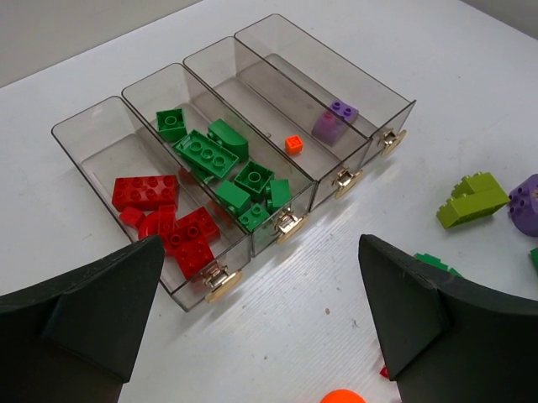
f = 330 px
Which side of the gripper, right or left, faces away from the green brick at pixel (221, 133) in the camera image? right
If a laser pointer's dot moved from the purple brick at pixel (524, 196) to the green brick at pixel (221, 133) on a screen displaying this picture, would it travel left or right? left
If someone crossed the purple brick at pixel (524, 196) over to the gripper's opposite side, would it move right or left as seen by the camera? left
